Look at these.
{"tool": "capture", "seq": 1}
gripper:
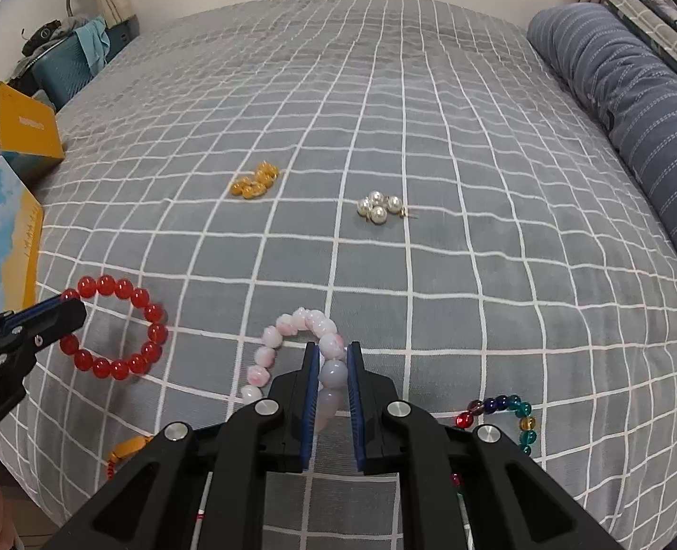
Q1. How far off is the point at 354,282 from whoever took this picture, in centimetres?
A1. 18.3 cm

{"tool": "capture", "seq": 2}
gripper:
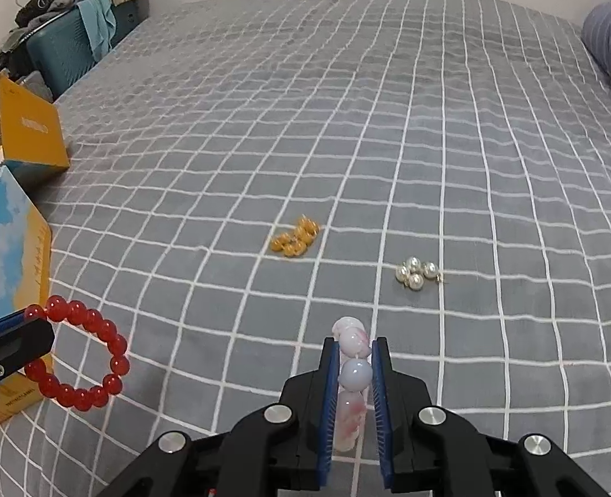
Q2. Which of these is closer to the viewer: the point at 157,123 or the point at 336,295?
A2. the point at 336,295

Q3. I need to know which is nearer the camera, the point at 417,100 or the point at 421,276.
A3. the point at 421,276

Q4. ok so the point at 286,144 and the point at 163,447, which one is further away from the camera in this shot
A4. the point at 286,144

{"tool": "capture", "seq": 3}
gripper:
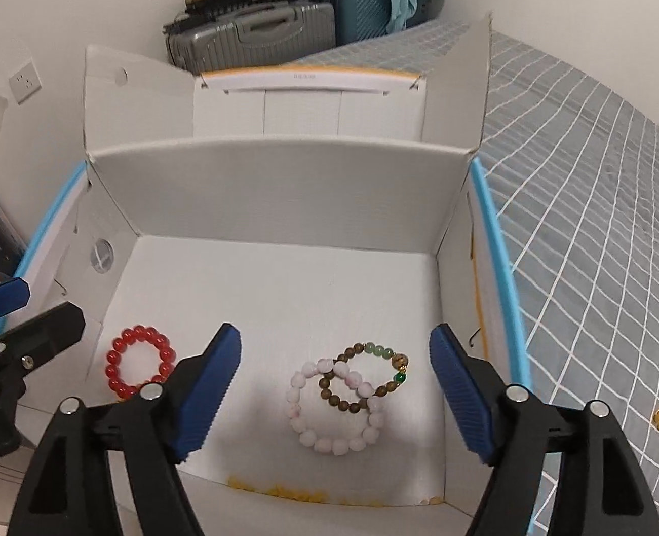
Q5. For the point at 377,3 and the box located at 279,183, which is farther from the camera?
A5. the point at 377,3

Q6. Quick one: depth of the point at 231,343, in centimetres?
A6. 10.6 cm

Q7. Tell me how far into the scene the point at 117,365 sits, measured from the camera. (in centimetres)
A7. 22.9 cm

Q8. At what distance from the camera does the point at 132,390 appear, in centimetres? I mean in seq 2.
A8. 23.0 cm

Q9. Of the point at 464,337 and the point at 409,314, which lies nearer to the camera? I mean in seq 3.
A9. the point at 464,337

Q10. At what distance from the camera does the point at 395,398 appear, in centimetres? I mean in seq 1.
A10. 8.8 cm

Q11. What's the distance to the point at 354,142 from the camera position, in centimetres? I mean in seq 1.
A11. 26.2 cm

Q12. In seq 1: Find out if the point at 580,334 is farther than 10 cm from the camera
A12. yep

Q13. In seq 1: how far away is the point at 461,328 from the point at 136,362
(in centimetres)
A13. 21.0 cm

